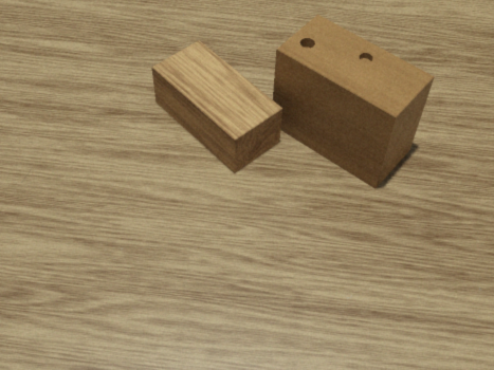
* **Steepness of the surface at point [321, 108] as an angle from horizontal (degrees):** 90
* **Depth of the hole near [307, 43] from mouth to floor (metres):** 0.008
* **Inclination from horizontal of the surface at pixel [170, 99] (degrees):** 90
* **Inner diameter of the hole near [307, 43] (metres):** 0.009
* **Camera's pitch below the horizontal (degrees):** 54
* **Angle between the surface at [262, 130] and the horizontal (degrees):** 90
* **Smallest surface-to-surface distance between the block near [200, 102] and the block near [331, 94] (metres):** 0.007
